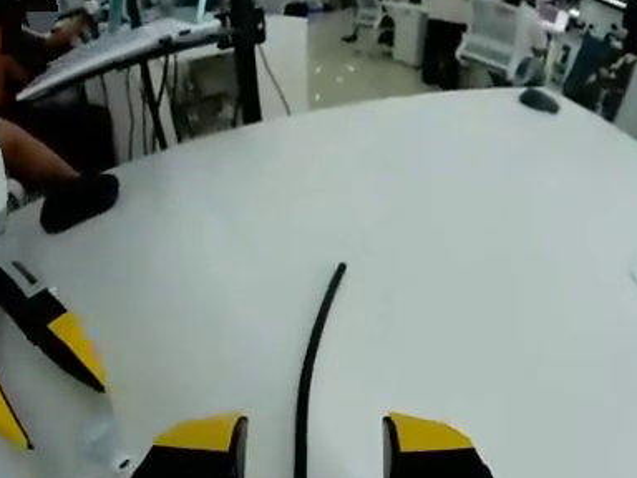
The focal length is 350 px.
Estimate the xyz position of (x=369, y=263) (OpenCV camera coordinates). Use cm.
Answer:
(3.9, 1.8, 26.8)

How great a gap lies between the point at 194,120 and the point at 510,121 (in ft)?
7.028

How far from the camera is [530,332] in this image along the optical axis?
0.216 meters

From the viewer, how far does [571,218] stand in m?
0.321

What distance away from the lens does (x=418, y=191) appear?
1.131ft

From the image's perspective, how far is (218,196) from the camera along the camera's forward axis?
336mm

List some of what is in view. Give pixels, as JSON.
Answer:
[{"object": "cable", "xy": [304, 387]}]

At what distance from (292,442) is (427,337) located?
109mm

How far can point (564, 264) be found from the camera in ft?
0.878

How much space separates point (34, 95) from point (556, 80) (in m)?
3.734

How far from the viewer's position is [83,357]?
0.147 m

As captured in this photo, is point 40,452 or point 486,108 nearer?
point 40,452

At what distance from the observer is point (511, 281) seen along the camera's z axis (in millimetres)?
254

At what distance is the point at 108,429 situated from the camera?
0.160m

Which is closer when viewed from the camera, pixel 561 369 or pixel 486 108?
pixel 561 369

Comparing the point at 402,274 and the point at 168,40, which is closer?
the point at 402,274

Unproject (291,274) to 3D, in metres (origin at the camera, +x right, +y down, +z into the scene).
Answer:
(-0.020, 0.027, 0.259)

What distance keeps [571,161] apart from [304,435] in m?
0.530
